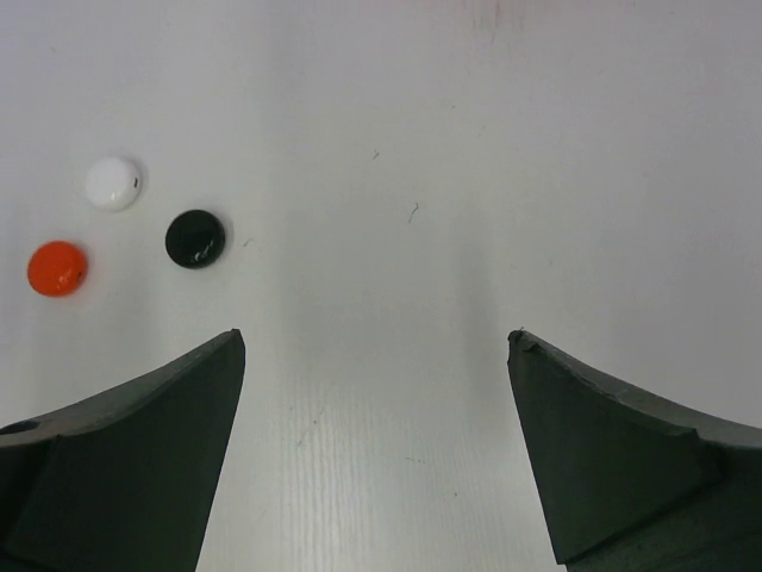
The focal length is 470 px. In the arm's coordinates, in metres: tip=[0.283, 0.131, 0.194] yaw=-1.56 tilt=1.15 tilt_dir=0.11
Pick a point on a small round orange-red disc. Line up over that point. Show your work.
Small round orange-red disc: at (56, 271)
Where the gripper would land: (437, 374)
Gap right in the image ≈ -0.310 m
Gap up in the image ≈ 0.088 m
Image right, in the arm's axes = (cos(yaw), sin(yaw)) = (cos(-1.56), sin(-1.56)) = (0.011, -1.000)
Image up, in the arm's axes = (-sin(yaw), cos(yaw)) = (1.000, 0.011)
Move = gap right * image right + gap up * image up = -0.310 * (0.011, -1.000) + 0.088 * (1.000, 0.011) = (0.085, 0.311) m
New position = tip + move = (0.283, 0.131) + (0.085, 0.311) = (0.368, 0.442) m
Distance to move = sqrt(0.085^2 + 0.311^2) = 0.322 m
Lined up already (within 0.02 m)? 0.322 >= 0.02, so no
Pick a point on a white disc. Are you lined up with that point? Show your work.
White disc: at (112, 184)
Where the gripper would land: (437, 374)
Gap right in the image ≈ -0.265 m
Gap up in the image ≈ 0.161 m
Image right, in the arm's axes = (cos(yaw), sin(yaw)) = (cos(-1.56), sin(-1.56)) = (0.011, -1.000)
Image up, in the arm's axes = (-sin(yaw), cos(yaw)) = (1.000, 0.011)
Move = gap right * image right + gap up * image up = -0.265 * (0.011, -1.000) + 0.161 * (1.000, 0.011) = (0.158, 0.267) m
New position = tip + move = (0.283, 0.131) + (0.158, 0.267) = (0.441, 0.398) m
Distance to move = sqrt(0.158^2 + 0.267^2) = 0.310 m
Lined up (within 0.02 m)? 0.310 >= 0.02, so no
